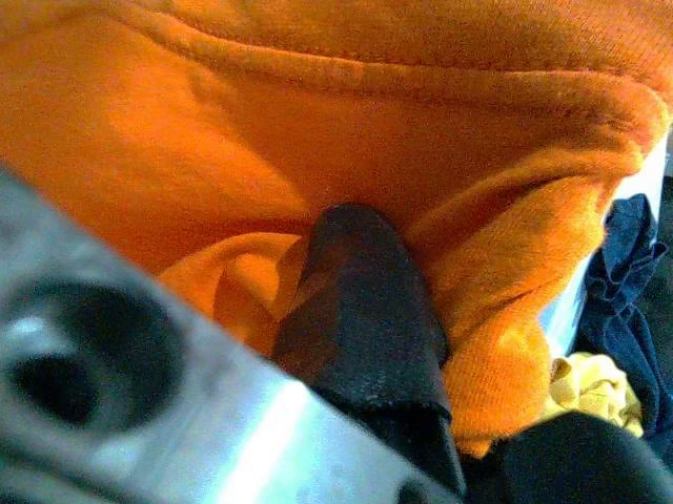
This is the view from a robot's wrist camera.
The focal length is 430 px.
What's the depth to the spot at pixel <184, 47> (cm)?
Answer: That's 8.3 cm.
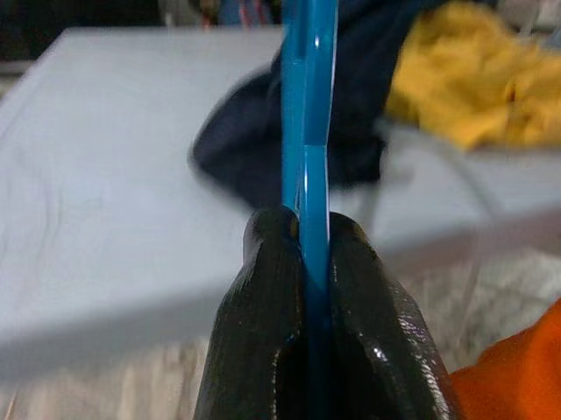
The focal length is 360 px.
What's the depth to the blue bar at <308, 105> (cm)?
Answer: That's 8.0 cm.
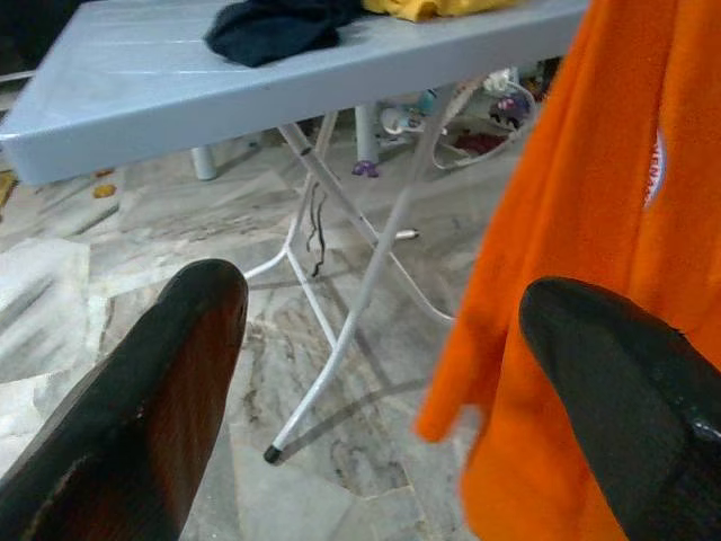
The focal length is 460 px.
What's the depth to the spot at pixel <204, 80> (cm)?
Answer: That's 38.8 cm.
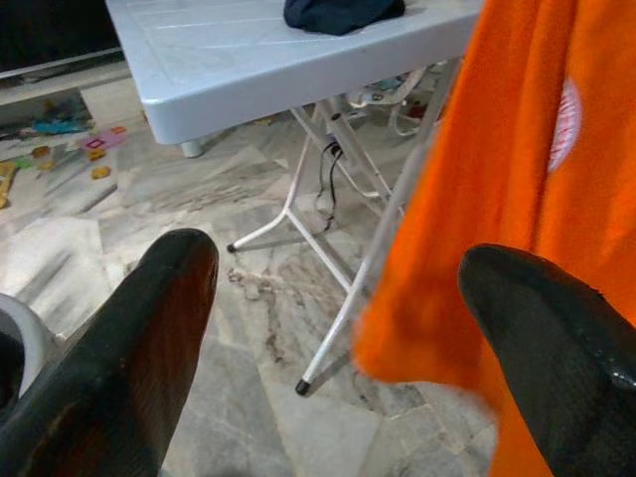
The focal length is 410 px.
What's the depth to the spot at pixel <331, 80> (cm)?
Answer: That's 38.5 cm.
